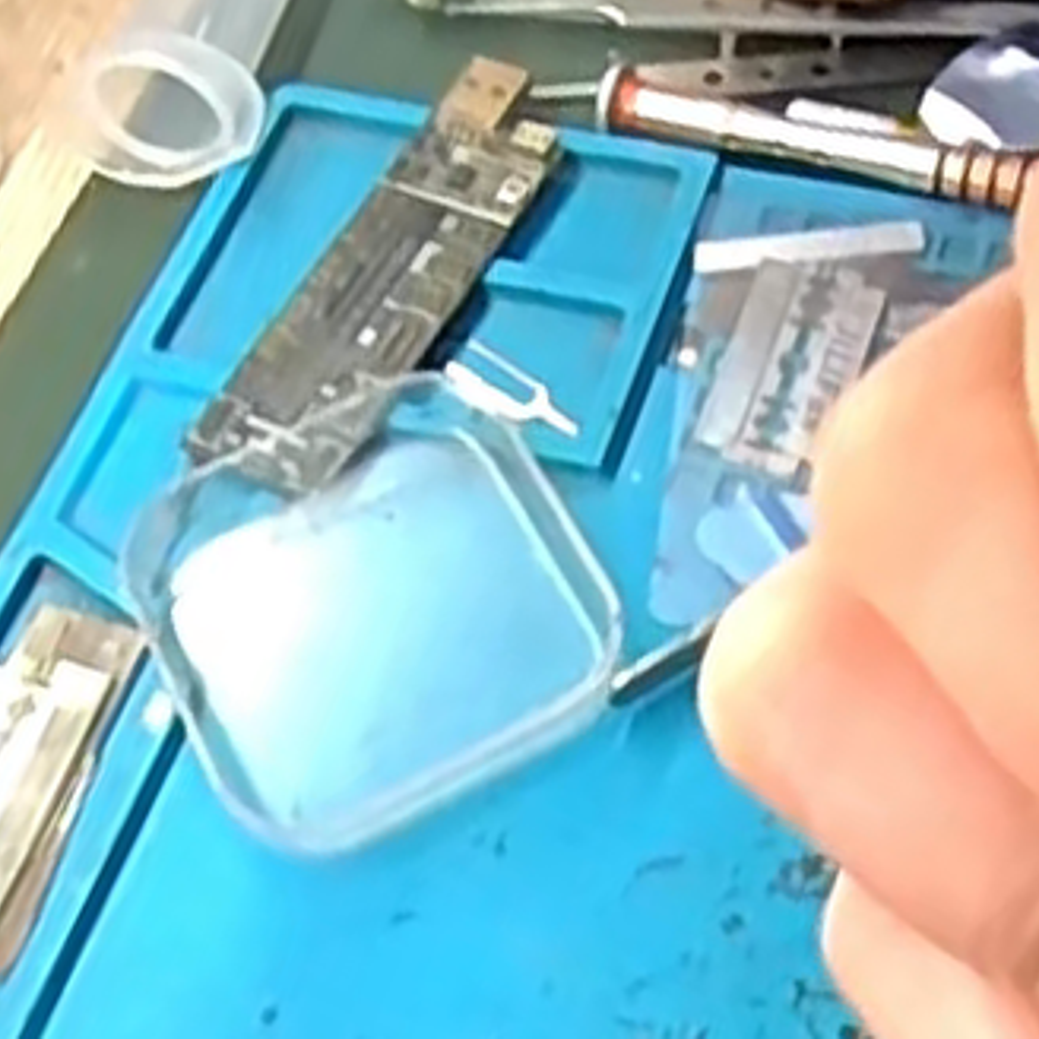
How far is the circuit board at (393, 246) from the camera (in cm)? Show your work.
Edge pixels: (506, 63), (196, 465)
Physical size ≈ 8.7 cm
Size in the image = sqrt((506 - 196)^2 + (465 - 63)^2) = 508 px
Focal length ≈ 1970 px
Depth = focal length * physical size / size in the image = 1970 * 8.7 / 508 = 33.7 cm
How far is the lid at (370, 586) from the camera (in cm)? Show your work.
Edge pixels: (179, 722), (575, 517)
Physical size ≈ 6.8 cm
Size in the image = sqrt((575 - 179)^2 + (722 - 517)^2) = 446 px
Depth = focal length * physical size / size in the image = 1970 * 6.8 / 446 = 30.0 cm
